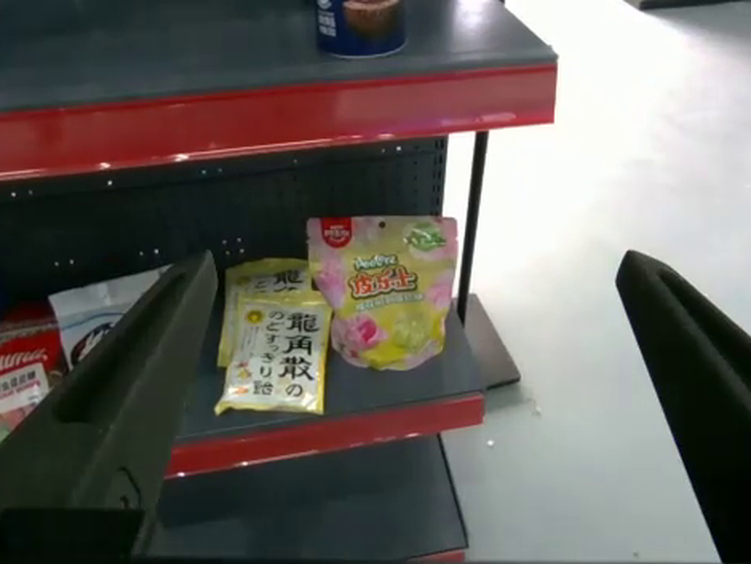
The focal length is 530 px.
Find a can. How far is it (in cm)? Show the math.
Pixel: (349, 37)
Edges: (317, 28), (405, 28)
Size in pixels = 405 - 317 = 88 px
Actual size ≈ 5.9 cm
Distance from the camera = focal length × actual size / size in pixels = 530 × 5.9 / 88 = 35.5 cm
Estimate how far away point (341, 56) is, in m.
0.356
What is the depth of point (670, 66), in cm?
241.8
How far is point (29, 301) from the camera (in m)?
0.782
